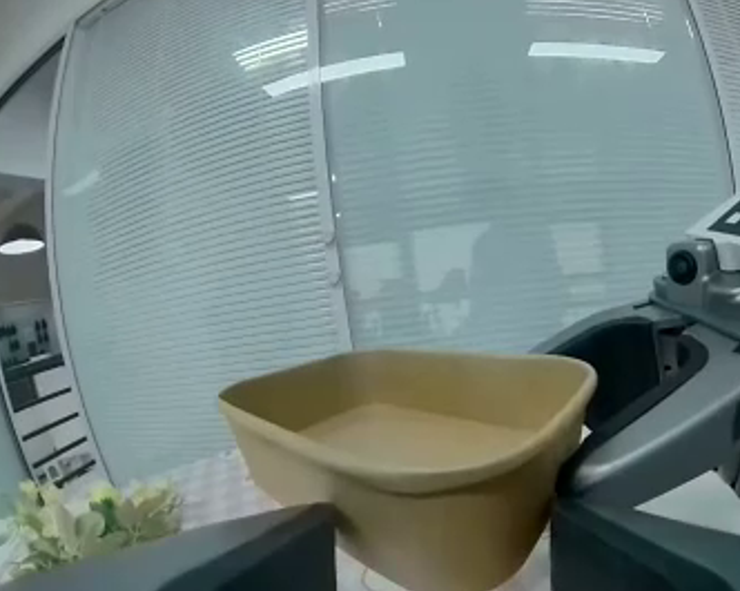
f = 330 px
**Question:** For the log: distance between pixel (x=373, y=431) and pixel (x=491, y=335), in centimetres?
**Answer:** That's roughly 68.7 cm.

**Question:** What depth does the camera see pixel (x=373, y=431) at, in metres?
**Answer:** Close to 0.147 m.

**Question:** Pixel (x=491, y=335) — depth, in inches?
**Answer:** Looks like 30.3 in.

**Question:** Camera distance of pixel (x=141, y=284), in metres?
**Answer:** Approximately 1.015 m.

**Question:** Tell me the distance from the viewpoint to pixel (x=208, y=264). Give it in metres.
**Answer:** 0.947 m from the camera.

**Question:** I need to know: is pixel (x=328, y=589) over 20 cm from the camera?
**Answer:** nope

